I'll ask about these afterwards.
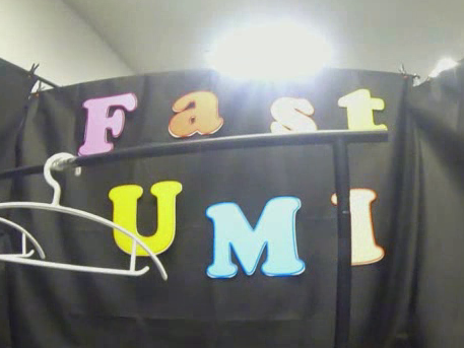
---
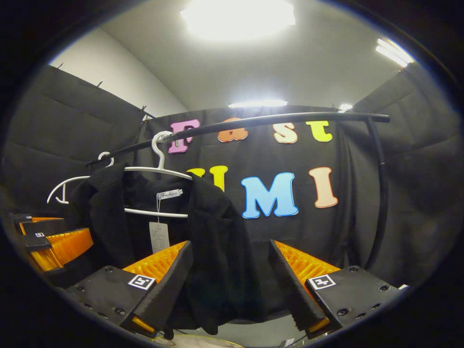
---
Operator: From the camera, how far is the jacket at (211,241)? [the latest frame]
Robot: approximately 30.2 centimetres
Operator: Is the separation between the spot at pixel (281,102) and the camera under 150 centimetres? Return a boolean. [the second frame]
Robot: false
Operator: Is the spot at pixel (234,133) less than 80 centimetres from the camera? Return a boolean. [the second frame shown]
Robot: false
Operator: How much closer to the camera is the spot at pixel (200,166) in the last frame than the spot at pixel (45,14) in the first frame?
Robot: 83.8 centimetres
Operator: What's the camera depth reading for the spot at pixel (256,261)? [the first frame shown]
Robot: approximately 105.3 centimetres
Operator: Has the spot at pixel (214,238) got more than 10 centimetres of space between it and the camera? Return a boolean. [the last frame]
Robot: true
